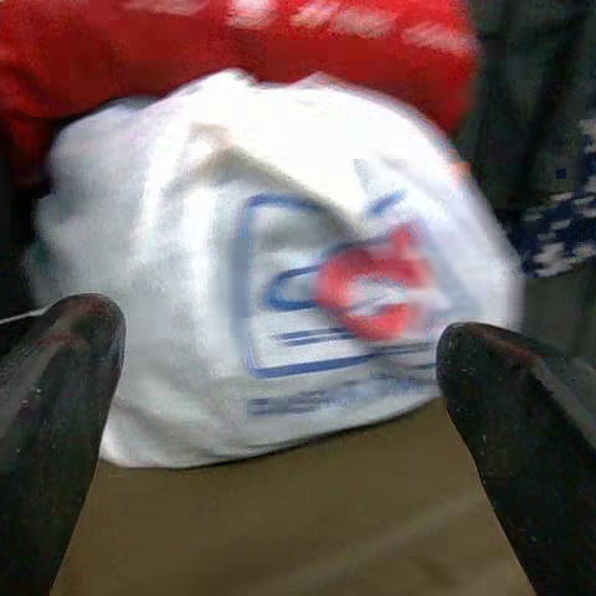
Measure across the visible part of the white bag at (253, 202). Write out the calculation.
True span: about 23.5 cm
Endpoints: (216, 75), (321, 434)
Apparent span = sqrt((321 - 216)^2 + (434 - 75)^2) = 374 px
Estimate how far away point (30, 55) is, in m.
0.300
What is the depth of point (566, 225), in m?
0.873
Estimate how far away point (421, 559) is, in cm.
21.9
